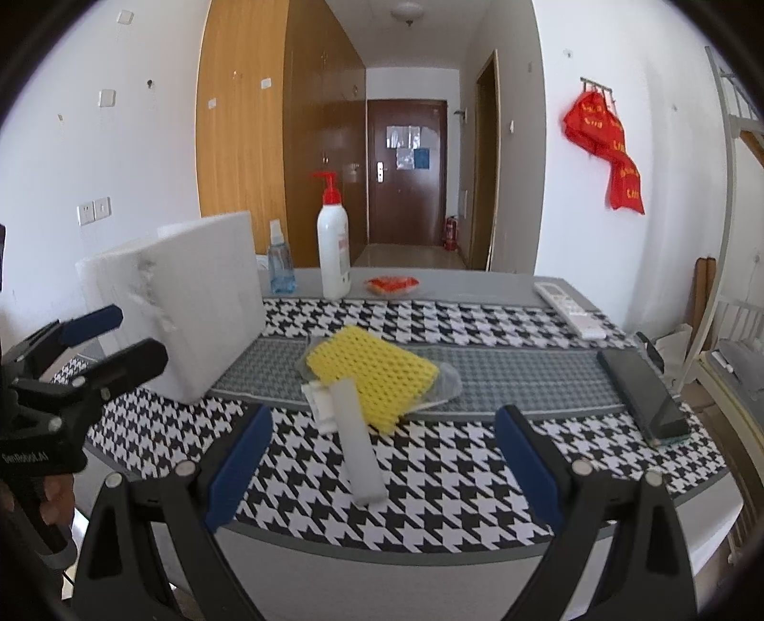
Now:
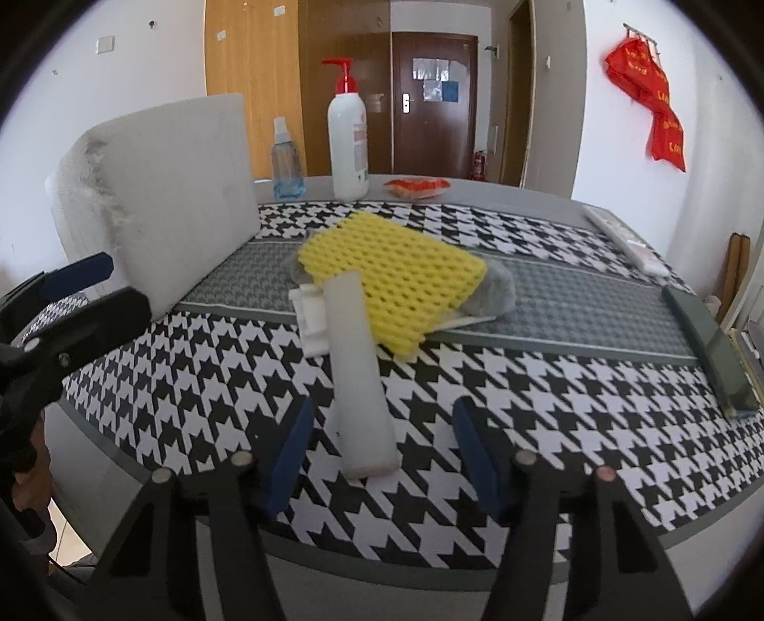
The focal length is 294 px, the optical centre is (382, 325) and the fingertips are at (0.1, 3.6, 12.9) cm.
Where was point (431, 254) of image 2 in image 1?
[401, 362]
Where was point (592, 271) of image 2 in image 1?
[533, 349]
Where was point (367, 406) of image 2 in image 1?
[364, 464]
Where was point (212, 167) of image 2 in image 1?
[229, 279]
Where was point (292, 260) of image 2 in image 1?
[301, 363]
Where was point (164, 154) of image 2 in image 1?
[195, 271]
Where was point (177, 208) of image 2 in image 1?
[207, 316]
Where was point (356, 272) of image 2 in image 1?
[351, 377]
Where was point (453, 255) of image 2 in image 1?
[416, 362]
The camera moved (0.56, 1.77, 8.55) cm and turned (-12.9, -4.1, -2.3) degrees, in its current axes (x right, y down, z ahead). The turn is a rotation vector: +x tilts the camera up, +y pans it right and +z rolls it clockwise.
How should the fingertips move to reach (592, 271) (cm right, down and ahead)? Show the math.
Match in image 1: (533, 349)
Lens distortion: too large to triangulate
Depth ≈ 22.9 cm
Right of the camera ≈ 20.5 cm
Down from the camera ≈ -5.3 cm
From the fingertips = (right, down, depth) − fingertips = (20.5, -5.3, 22.9) − (0.1, 3.6, 12.9) = (20.4, -8.9, 10.0) cm
Between the fingers? no
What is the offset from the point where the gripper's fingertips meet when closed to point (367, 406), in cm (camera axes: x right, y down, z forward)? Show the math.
Match in image 1: (364, 464)
Lens distortion: too large to triangulate
Depth ≈ 12.0 cm
Right of the camera = (x − centre x) × depth ÷ focal length = (367 − 382) × 12.0 ÷ 294 = -0.6 cm
Down from the camera = (y − centre y) × depth ÷ focal length = (406 − 325) × 12.0 ÷ 294 = 3.3 cm
From the fingertips = (right, down, depth) − fingertips = (-0.6, 3.3, 12.0) − (0.1, 3.6, 12.9) = (-0.7, -0.3, -0.9) cm
Between the fingers? yes
